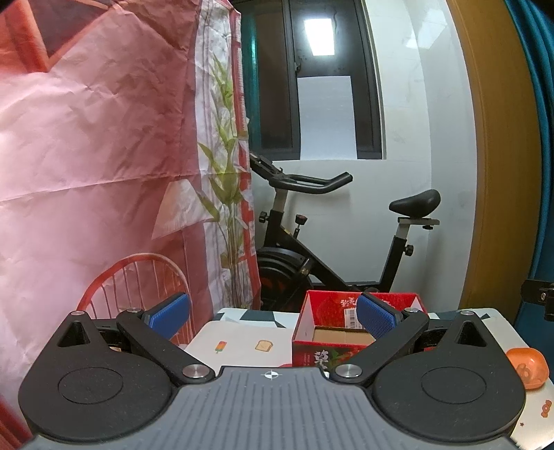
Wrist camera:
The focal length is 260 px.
**How far from point (448, 208) is point (220, 201) (centimetres)?**
99.3 centimeters

**Straight-line distance, point (479, 341) to point (96, 248) (centimetres)?**
46.7 centimeters

**Find the real distance, not the image one, between point (387, 262) and point (226, 242). I need it in centimetres.**
72.2 centimeters

